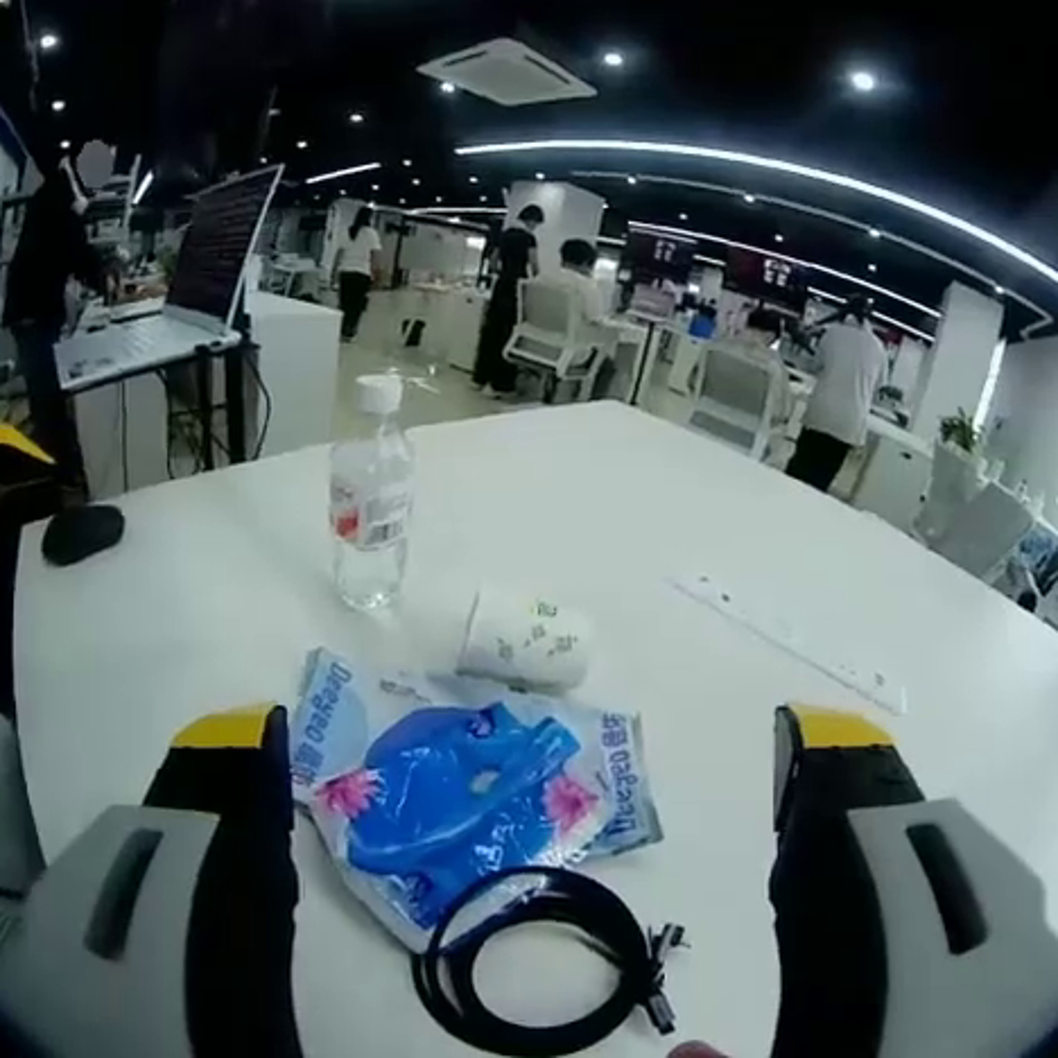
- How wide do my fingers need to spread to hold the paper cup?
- Approximately 5.7 centimetres
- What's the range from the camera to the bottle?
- Approximately 30.8 centimetres
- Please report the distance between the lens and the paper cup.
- Approximately 29.3 centimetres
